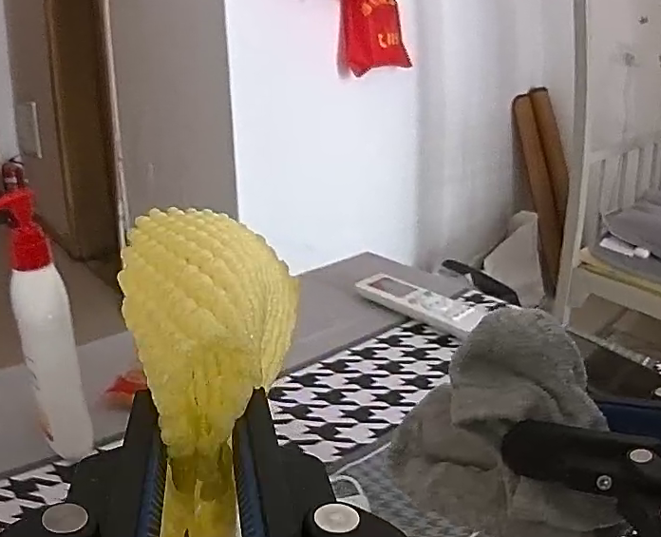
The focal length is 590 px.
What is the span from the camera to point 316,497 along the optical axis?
0.292 ft

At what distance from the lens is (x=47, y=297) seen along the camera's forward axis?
0.349 meters

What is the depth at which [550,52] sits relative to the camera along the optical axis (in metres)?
2.375

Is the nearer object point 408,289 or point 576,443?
point 576,443

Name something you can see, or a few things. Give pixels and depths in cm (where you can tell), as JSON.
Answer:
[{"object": "yellow foam fruit net", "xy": [207, 326]}, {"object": "cloth", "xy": [505, 401], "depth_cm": 17.4}]

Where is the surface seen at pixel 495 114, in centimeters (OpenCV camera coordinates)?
(67.3, -59.2, 220.8)

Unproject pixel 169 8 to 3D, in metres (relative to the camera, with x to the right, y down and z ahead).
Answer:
(-0.440, -0.760, 1.533)

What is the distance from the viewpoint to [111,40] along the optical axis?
1893 millimetres

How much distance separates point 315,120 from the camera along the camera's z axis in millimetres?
1618

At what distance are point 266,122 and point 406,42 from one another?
60.4cm

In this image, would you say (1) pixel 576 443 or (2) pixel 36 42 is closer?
(1) pixel 576 443

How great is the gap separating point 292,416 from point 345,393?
56mm

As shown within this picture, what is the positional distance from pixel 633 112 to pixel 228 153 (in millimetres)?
1670

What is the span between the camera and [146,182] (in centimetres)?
193.6

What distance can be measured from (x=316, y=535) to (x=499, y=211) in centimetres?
244.6

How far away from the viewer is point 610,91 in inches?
84.23

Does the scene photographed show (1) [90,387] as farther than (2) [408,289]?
No

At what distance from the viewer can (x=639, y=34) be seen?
6.504ft
